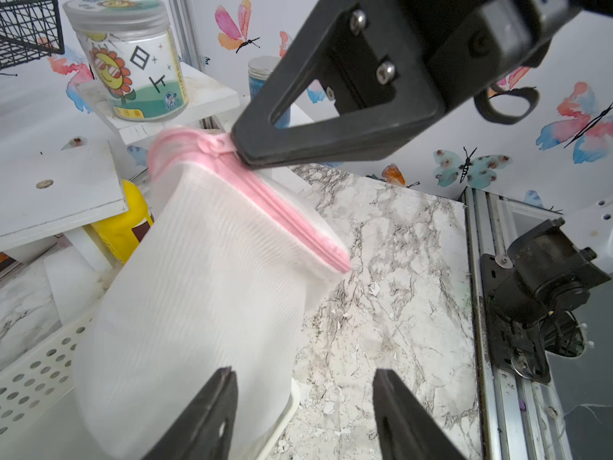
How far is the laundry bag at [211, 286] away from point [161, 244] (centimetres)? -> 2.5 centimetres
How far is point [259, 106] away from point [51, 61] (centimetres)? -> 56.3 centimetres
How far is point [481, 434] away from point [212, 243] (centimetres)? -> 40.1 centimetres
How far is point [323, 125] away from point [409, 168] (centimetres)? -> 62.0 centimetres
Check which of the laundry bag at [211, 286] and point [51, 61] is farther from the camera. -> point [51, 61]
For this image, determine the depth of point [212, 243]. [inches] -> 4.0 inches
